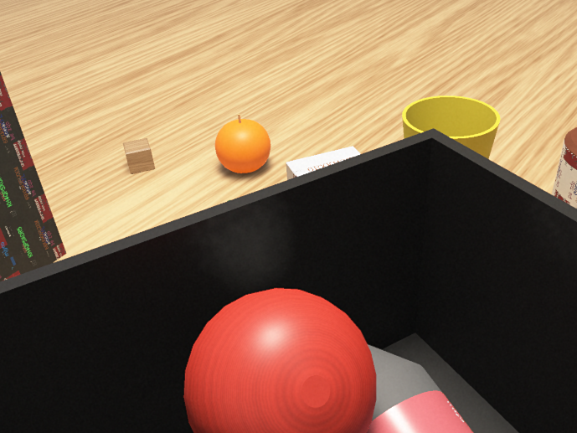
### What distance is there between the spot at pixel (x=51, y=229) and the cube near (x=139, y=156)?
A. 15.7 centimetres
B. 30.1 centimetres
A

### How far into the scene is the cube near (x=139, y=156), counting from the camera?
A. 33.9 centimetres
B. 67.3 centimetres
B

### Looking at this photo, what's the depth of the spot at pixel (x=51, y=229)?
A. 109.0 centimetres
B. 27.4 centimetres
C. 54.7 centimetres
C

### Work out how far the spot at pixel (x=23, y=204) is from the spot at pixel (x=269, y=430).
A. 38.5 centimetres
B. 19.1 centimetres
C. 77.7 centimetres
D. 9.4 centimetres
A

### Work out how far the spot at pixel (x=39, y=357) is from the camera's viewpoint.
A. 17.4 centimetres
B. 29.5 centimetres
B

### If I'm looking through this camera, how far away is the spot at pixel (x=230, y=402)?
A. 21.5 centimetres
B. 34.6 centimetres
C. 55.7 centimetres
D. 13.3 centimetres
A

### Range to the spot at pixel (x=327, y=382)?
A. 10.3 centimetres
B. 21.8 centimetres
B

